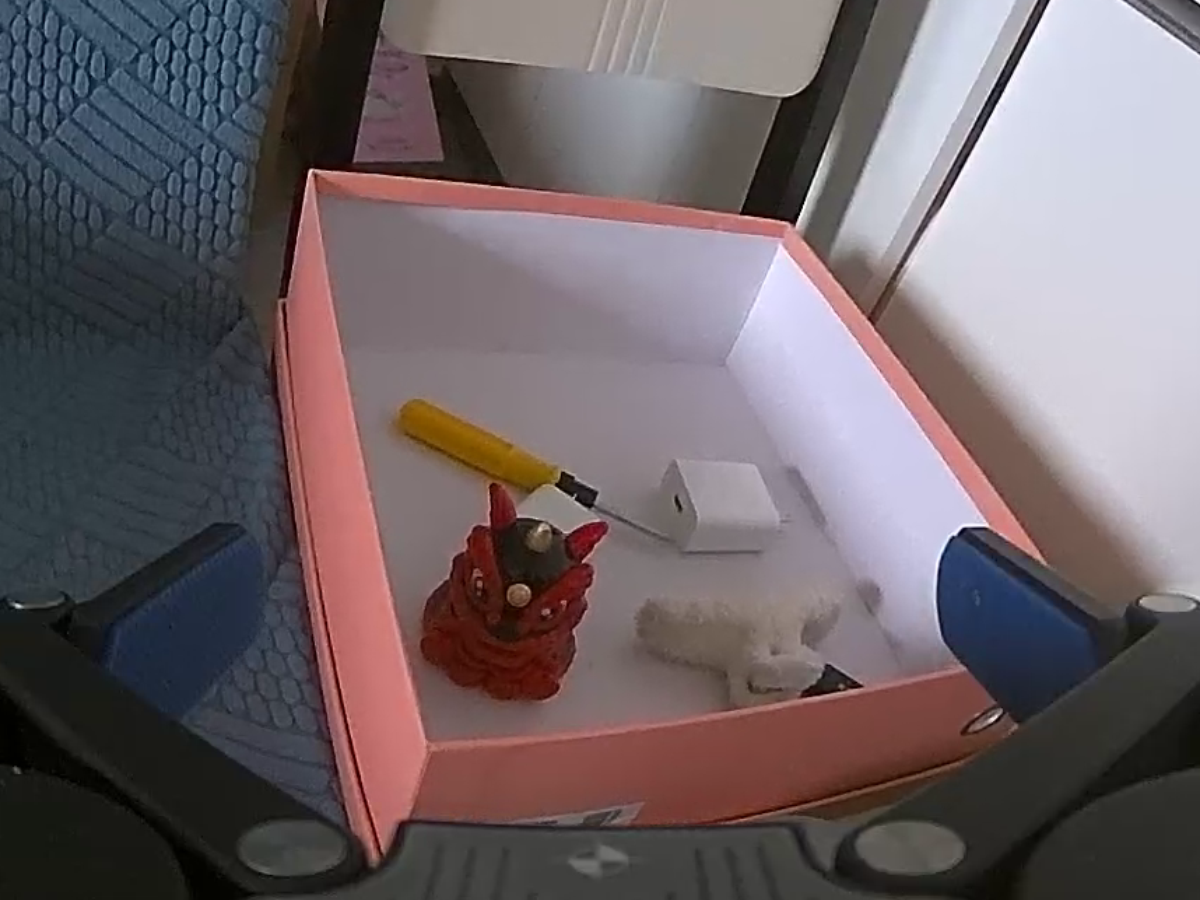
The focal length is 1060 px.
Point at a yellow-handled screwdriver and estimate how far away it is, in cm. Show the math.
Pixel: (423, 420)
Edge pixels: (399, 410), (657, 538)
Size in pixels = sqrt((657 - 399)^2 + (538 - 410)^2) = 288 px
Actual size ≈ 15.5 cm
Depth = focal length * actual size / size in pixels = 1060 * 15.5 / 288 = 57.0 cm
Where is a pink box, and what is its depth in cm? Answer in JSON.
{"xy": [617, 339], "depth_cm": 66.4}
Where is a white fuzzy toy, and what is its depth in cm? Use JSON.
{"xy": [764, 641], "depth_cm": 48.2}
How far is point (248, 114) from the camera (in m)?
0.52
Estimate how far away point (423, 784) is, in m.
0.34
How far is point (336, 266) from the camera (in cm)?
56.0
